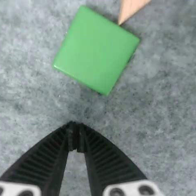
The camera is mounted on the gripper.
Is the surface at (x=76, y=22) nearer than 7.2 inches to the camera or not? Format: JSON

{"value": true}

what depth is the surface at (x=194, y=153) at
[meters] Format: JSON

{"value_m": 0.130}

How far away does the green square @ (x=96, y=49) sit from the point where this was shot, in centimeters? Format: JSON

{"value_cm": 9.6}

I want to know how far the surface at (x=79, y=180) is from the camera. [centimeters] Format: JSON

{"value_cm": 12.5}

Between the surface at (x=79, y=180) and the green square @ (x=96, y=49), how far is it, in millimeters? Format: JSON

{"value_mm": 87}

